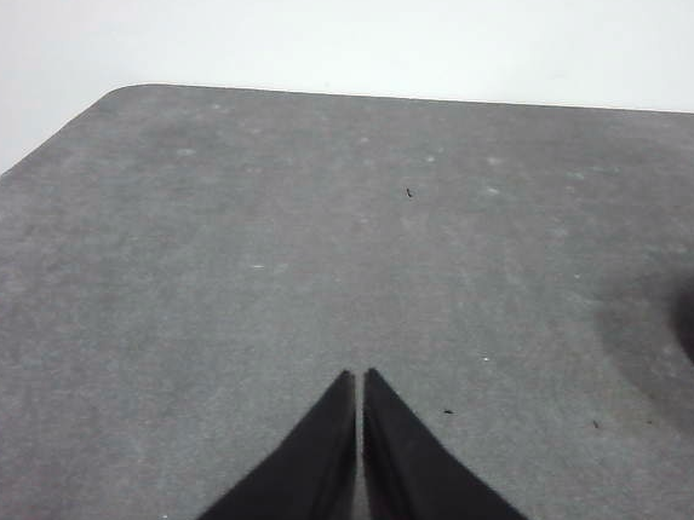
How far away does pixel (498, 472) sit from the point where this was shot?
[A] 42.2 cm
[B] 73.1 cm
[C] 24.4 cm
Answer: [C]
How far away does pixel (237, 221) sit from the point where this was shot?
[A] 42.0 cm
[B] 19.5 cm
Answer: [A]
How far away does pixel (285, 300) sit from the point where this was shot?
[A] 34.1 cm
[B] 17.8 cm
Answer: [A]
